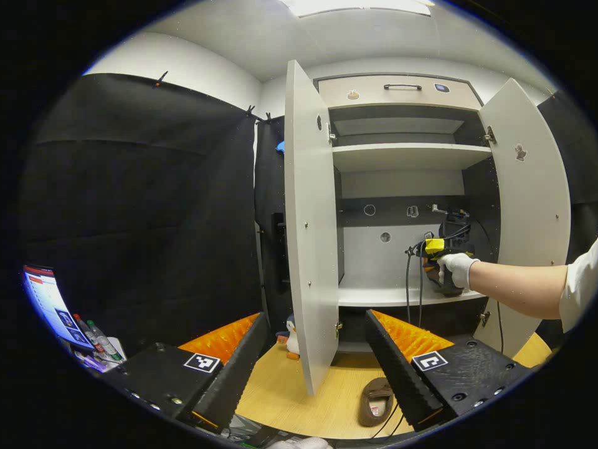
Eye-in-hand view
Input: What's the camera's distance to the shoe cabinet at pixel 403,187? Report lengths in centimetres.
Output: about 71.3 cm
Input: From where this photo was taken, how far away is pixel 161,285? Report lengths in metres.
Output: about 0.712 m
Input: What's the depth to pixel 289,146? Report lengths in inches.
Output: about 10.3 in
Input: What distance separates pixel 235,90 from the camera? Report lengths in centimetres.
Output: about 137.2 cm
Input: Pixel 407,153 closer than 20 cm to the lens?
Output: no
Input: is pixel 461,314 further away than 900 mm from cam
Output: no
